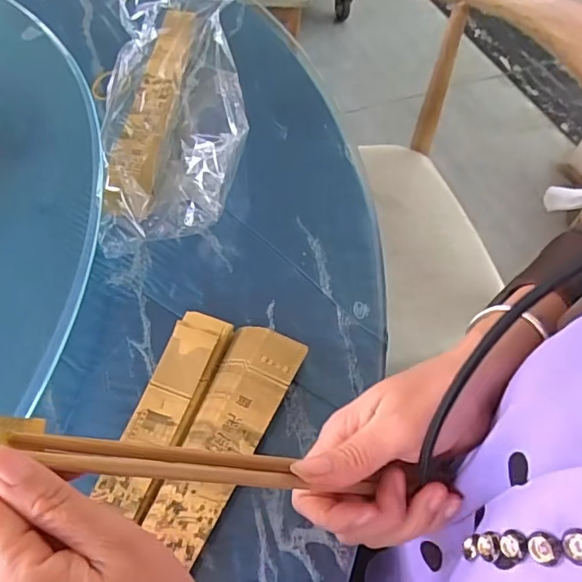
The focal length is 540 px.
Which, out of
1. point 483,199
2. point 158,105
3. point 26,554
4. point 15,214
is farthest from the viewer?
point 483,199

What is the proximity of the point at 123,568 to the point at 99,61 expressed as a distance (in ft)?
1.779

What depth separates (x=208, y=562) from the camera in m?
0.300

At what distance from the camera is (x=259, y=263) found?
43.2 centimetres

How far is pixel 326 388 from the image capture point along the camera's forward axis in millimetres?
375

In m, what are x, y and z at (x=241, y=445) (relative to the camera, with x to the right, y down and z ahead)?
(-0.032, 0.096, 0.327)

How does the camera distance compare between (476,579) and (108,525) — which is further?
(476,579)

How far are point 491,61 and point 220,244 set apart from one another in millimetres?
1878

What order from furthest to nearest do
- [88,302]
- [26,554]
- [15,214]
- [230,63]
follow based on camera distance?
[230,63], [15,214], [88,302], [26,554]

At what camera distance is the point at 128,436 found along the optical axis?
33.1cm

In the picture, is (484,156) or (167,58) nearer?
(167,58)

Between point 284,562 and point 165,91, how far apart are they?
419 mm

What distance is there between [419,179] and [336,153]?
48.8 centimetres

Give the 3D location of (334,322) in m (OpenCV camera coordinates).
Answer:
(0.029, 0.024, 0.404)

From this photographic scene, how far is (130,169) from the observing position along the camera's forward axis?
17.64 inches

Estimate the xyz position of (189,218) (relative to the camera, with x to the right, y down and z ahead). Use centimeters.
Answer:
(-8.2, -5.6, 42.3)

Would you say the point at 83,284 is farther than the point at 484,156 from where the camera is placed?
No

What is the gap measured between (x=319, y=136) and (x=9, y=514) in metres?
0.428

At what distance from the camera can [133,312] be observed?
1.315 ft

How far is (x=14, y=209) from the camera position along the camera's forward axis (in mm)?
458

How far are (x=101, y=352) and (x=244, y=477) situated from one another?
0.602 feet

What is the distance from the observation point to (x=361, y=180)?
49.0 centimetres

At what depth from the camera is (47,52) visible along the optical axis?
1.770 feet
